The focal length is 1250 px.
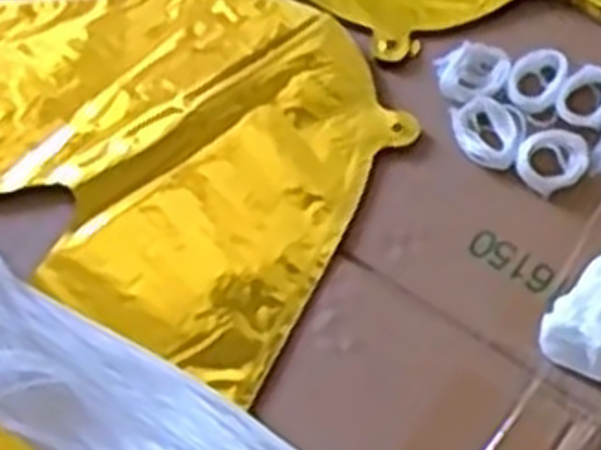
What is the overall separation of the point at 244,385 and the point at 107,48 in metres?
0.164

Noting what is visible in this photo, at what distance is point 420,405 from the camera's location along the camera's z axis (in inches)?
17.75

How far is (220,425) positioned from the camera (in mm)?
444

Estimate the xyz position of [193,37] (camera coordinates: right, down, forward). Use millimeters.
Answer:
(-45, -80, 536)

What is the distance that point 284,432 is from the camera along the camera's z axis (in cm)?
45.5

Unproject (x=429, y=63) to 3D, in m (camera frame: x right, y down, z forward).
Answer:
(0.054, -0.067, 0.515)

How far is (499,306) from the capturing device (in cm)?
46.7

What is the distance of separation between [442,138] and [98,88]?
0.146 m

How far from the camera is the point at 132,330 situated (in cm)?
48.2

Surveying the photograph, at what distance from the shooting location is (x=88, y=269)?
0.489 m

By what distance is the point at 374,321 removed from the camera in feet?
1.540

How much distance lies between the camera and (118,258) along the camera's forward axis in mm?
489

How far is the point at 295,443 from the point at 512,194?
0.420 ft

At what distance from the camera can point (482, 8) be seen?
0.525 meters

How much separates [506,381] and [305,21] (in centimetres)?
17.9

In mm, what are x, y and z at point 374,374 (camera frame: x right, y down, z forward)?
(28, 55, 459)
